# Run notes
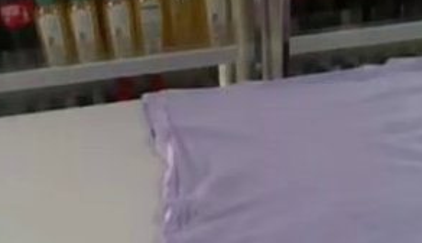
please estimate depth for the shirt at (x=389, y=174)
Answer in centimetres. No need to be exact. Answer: 37
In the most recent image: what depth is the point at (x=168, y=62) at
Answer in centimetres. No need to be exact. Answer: 107
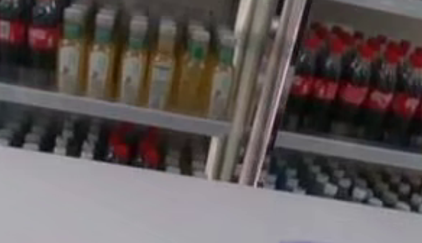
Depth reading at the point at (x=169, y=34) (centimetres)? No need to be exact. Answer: 112
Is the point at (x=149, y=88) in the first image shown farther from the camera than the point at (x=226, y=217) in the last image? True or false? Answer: true
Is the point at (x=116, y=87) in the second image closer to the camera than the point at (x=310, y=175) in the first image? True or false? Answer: false
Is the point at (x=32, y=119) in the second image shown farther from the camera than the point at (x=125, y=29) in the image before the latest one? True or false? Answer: true
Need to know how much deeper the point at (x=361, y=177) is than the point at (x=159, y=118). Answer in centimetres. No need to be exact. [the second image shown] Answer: 33
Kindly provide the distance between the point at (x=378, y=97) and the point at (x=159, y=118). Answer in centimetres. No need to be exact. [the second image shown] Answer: 54
